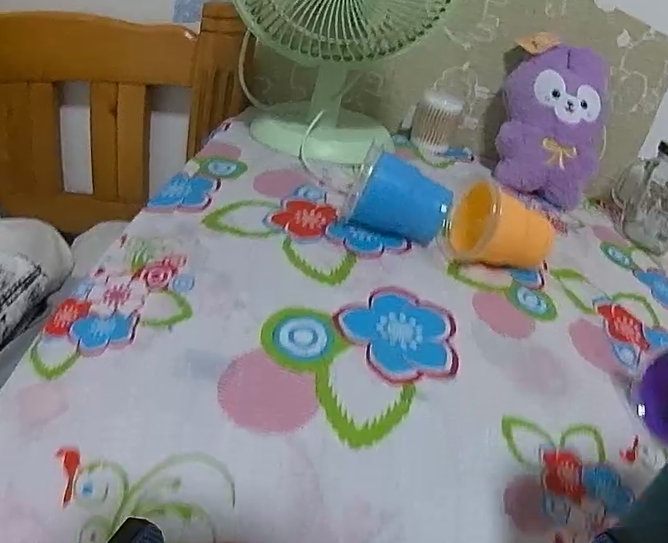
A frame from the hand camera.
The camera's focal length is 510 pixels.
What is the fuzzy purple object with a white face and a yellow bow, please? A plush toy
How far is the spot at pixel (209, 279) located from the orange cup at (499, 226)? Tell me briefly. It's about 22.5 centimeters.
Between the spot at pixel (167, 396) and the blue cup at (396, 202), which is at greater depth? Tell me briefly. Looks like the blue cup at (396, 202).
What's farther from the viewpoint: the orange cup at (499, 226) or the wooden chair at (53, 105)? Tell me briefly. The wooden chair is further away.
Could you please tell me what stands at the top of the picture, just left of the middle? A pale green fan
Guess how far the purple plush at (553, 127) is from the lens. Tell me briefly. It's 56.8 centimeters away.
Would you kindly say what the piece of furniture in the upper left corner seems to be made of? Wood
